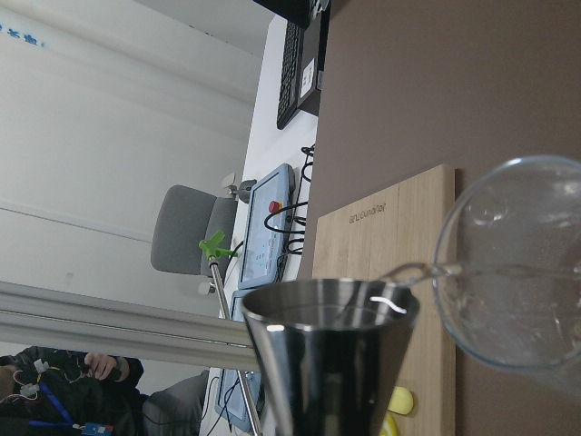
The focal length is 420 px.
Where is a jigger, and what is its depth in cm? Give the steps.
Location: (329, 336)
Opposite edges: (257, 357), (403, 357)
Size in pixels = 403 - 257 = 146 px
Physical size ≈ 6.0 cm
Depth = focal length · physical size / size in pixels = 420 · 6.0 / 146 = 17.3 cm
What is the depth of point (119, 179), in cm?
242.1
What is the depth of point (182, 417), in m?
1.279
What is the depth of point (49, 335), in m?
0.466
